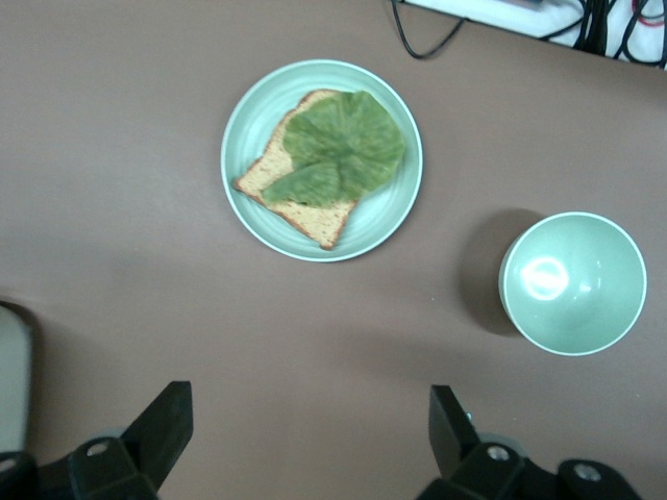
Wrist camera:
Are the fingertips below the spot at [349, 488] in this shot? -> no
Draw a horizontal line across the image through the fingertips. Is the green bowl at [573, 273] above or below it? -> above
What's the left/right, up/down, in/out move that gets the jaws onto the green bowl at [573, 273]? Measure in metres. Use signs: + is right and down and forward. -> (+0.253, -0.021, +0.251)
